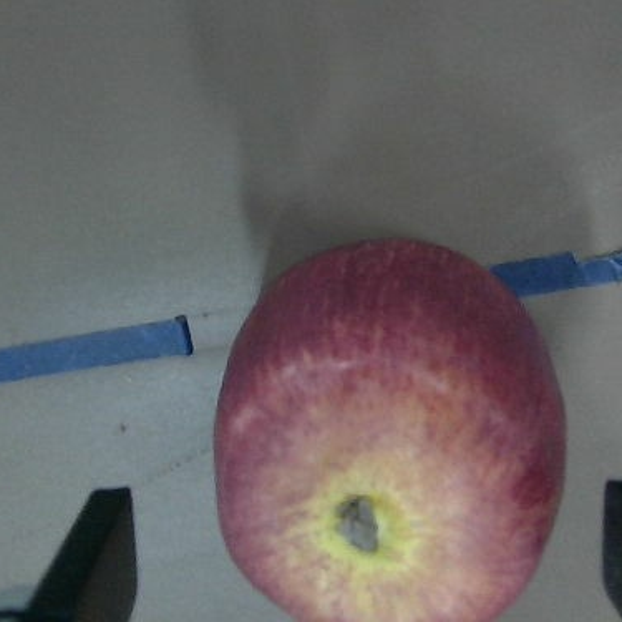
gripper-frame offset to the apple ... 0.3 cm to the right / 2.7 cm up / 2.3 cm back.
